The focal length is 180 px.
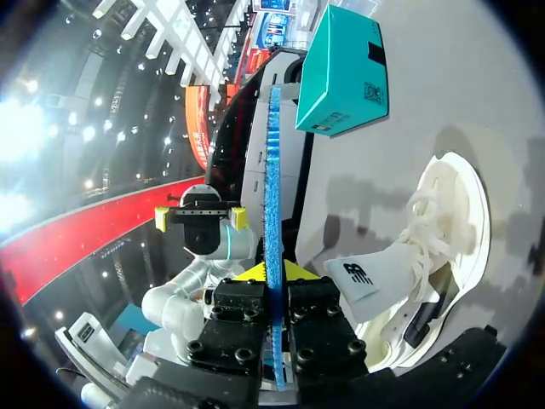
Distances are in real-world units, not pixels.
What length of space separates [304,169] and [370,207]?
7.563 ft

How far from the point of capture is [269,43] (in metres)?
5.108

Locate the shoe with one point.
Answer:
[438,247]

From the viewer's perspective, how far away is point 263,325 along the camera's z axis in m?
0.063

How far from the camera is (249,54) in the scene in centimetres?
528.2

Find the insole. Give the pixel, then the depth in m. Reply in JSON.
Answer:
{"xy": [272, 163], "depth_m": 0.091}

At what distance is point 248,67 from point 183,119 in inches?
118.79

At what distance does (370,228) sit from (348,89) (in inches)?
11.01

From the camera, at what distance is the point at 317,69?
1.890 ft

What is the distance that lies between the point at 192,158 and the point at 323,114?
6.139m

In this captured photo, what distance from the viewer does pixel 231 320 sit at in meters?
0.065

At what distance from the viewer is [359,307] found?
0.293 ft

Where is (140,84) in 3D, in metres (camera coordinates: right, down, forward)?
(-4.251, -3.464, 3.589)

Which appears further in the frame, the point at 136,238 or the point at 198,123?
the point at 198,123

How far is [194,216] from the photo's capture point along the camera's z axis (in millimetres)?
282

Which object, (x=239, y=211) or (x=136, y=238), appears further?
(x=136, y=238)

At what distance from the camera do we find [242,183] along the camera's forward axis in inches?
103.14

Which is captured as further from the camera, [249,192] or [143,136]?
[143,136]

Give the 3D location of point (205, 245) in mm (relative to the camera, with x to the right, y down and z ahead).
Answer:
(-124, 87, 291)
